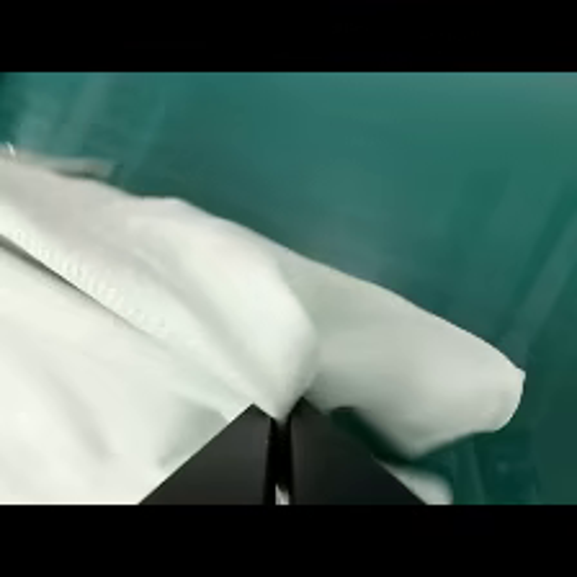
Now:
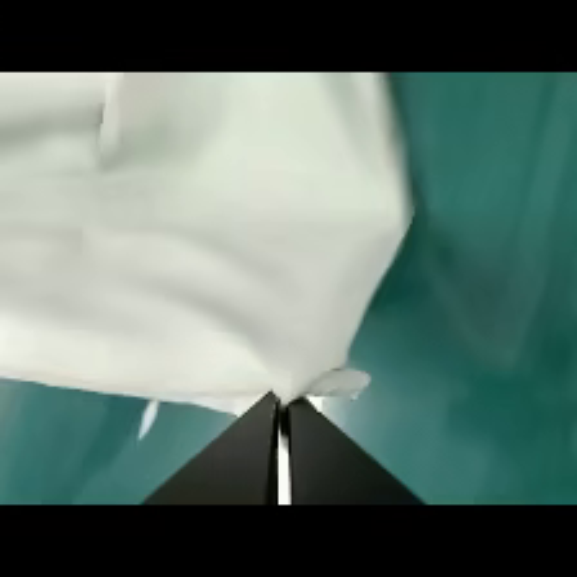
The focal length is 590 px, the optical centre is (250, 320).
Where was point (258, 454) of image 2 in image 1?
on the gripper
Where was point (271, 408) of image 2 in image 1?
on the gripper
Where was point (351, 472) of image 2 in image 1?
on the gripper
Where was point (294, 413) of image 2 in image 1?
on the gripper
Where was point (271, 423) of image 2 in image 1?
on the gripper
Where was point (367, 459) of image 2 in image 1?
on the gripper
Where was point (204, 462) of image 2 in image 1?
on the gripper
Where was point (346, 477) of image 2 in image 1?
on the gripper
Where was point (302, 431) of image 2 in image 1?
on the gripper
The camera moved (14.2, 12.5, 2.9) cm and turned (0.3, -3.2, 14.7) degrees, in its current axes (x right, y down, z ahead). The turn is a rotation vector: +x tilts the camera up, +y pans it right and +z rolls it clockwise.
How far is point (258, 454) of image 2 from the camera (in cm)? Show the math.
Same point in image 1: it moves with the camera, so can't triangulate
Depth ≈ 12.5 cm
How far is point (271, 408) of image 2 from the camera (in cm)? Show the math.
Same point in image 1: it moves with the camera, so can't triangulate
Depth ≈ 15.2 cm
